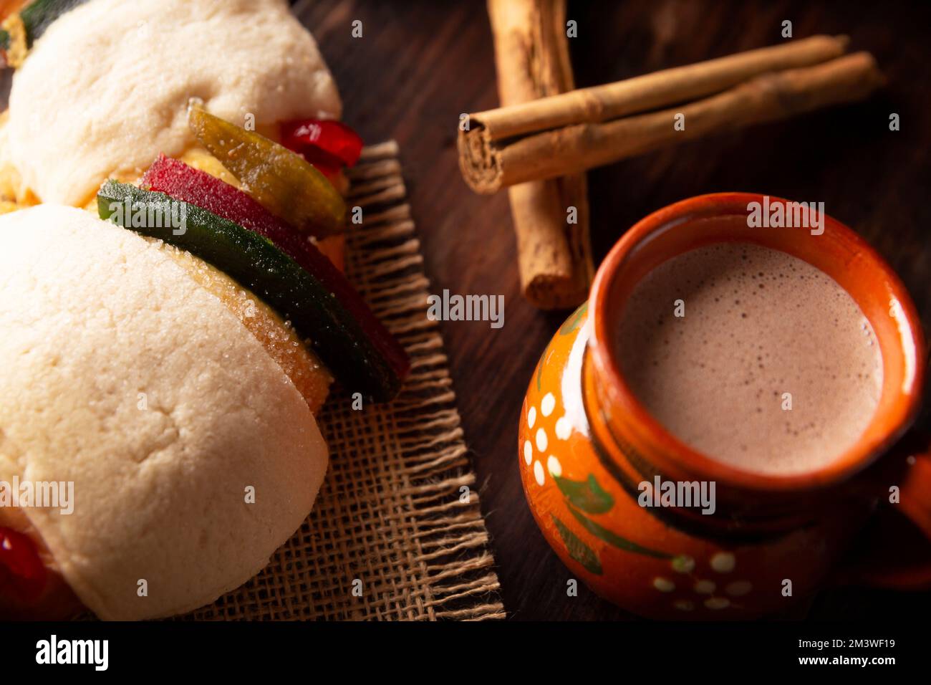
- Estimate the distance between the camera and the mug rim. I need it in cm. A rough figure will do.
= 29
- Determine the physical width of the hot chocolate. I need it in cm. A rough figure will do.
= 6
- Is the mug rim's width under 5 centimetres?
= No
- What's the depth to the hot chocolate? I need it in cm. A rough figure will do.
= 31
